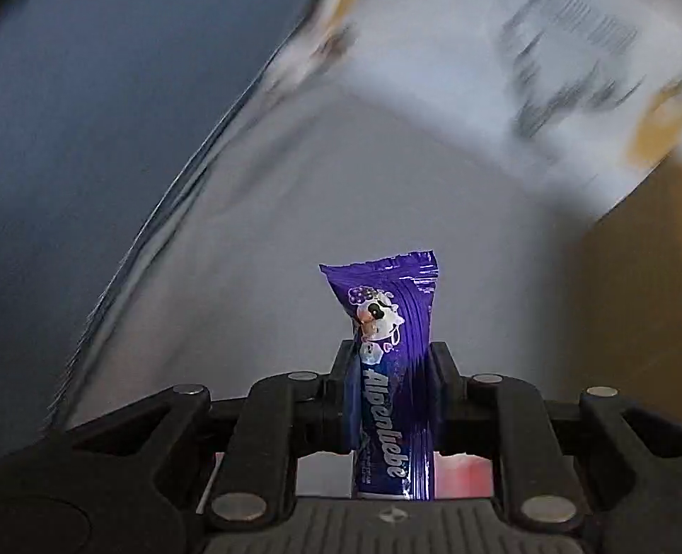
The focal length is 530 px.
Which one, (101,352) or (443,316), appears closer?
(101,352)

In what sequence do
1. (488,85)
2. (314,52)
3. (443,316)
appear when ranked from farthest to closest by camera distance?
(488,85), (314,52), (443,316)

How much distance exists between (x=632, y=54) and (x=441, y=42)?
225 mm

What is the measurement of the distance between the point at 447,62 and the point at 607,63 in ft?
0.62

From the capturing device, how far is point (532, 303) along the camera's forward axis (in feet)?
1.30

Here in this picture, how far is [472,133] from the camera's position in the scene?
48.9cm

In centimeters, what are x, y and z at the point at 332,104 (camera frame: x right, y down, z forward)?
(-0.9, -15.2, 45.0)

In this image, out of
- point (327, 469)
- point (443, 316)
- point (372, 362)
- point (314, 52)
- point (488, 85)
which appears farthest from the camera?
point (488, 85)

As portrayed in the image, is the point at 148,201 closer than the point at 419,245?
Yes

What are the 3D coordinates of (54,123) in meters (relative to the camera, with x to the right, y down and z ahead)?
(-0.112, -0.056, 0.175)

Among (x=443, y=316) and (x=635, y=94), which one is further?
(x=635, y=94)

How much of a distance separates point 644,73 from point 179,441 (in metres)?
0.62

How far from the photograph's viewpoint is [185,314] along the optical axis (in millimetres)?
299

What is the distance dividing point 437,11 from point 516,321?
35.2 centimetres

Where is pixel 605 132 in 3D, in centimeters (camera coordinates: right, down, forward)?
(30.6, -16.5, 54.0)

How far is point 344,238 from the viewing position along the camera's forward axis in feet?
1.23

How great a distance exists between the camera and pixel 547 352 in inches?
14.72

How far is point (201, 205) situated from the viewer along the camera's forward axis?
344mm

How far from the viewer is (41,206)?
0.17 m

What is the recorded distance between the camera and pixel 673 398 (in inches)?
9.46

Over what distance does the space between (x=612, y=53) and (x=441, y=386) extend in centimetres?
55.3

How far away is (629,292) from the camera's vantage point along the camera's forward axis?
1.094 feet

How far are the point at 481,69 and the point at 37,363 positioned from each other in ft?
1.69
